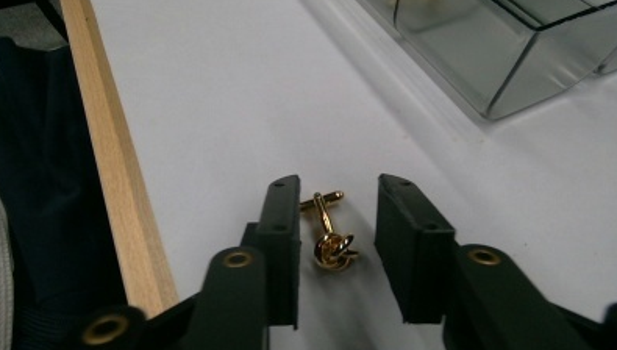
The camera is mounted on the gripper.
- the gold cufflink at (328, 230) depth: 10.8 centimetres
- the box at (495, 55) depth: 10.8 centimetres
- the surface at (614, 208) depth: 11.5 centimetres
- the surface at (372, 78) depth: 15.0 centimetres
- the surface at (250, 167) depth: 12.5 centimetres
